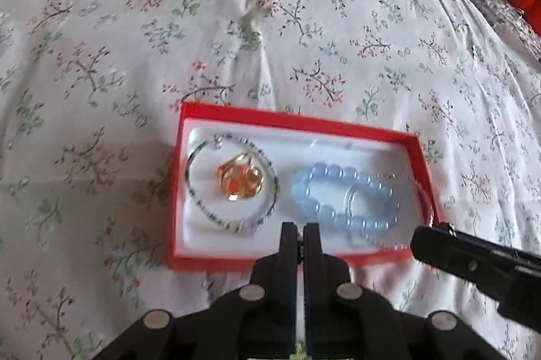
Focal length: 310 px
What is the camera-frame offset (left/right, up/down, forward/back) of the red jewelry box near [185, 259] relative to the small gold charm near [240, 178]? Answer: Left by 2.1 centimeters, down by 3.8 centimeters, back by 4.1 centimeters.
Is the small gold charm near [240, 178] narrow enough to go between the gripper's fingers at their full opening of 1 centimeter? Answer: No.
